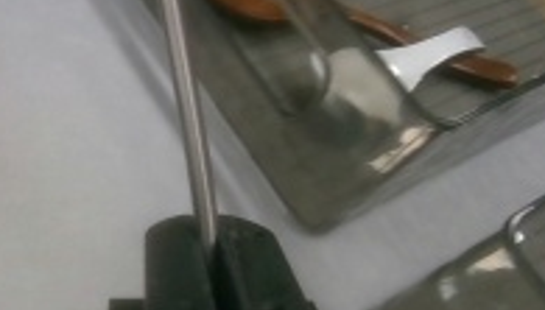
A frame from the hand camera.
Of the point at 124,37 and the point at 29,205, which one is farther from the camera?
the point at 124,37
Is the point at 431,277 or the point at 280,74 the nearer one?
the point at 431,277
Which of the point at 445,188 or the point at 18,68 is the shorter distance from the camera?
the point at 18,68
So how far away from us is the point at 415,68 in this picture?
30.1 cm
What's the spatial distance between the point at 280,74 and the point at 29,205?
13.1 cm
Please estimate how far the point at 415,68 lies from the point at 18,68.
17.7 cm
